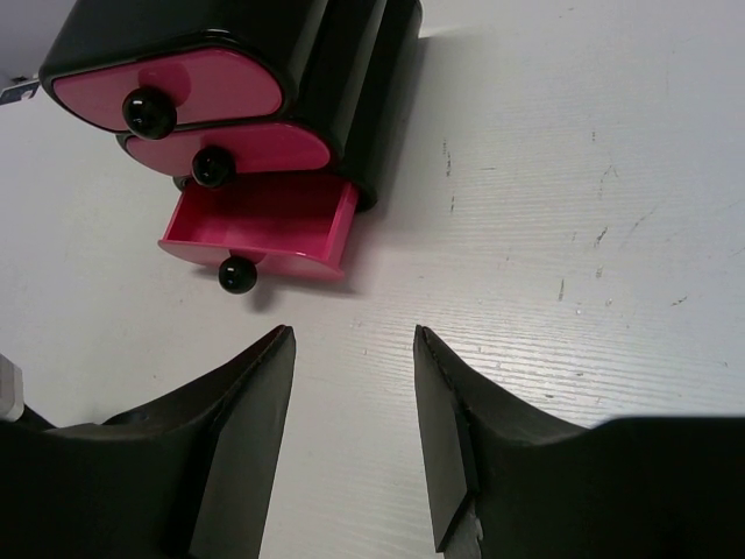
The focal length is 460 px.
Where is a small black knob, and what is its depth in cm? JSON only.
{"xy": [148, 110], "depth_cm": 27.0}
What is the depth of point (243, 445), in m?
0.092
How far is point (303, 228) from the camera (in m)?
0.390
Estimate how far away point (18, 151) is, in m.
0.675
